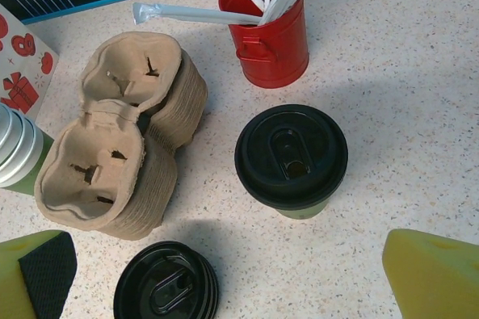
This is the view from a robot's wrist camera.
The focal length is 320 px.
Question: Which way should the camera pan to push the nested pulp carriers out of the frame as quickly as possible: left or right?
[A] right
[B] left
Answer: [A]

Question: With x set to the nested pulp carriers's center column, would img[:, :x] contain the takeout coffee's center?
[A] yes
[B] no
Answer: [B]

